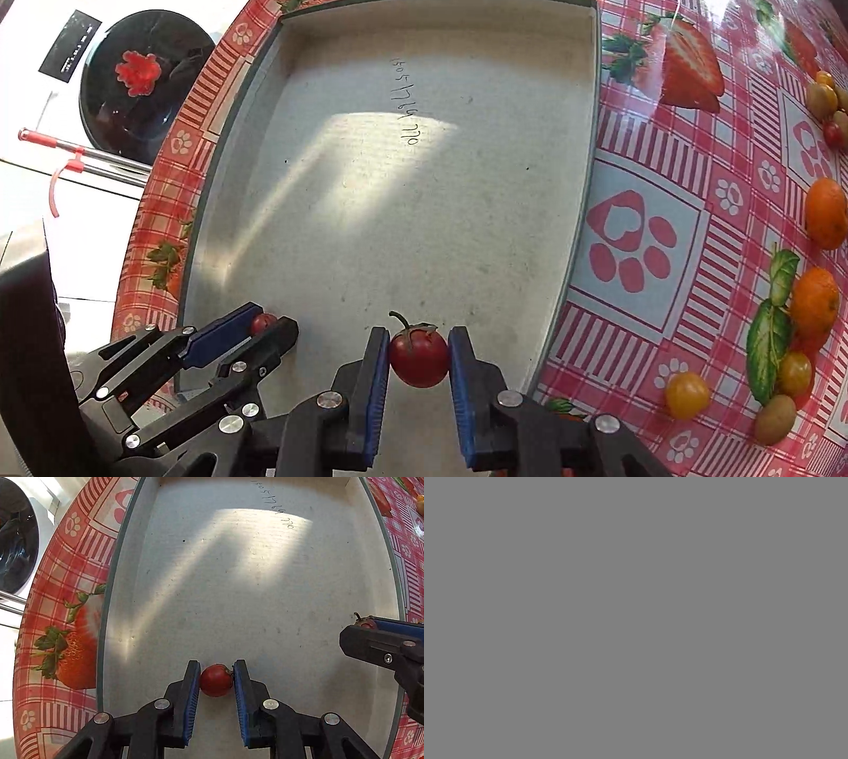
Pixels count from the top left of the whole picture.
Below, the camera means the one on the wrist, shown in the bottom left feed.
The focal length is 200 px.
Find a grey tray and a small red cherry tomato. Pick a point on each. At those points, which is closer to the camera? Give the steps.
Grey tray: pixel (248, 556), depth ≈ 14.6 cm
Small red cherry tomato: pixel (216, 681), depth ≈ 11.2 cm
Compare the depths: 11.2 < 14.6
Closer: small red cherry tomato
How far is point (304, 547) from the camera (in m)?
0.146
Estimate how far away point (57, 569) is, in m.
0.106
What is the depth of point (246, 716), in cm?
7.5
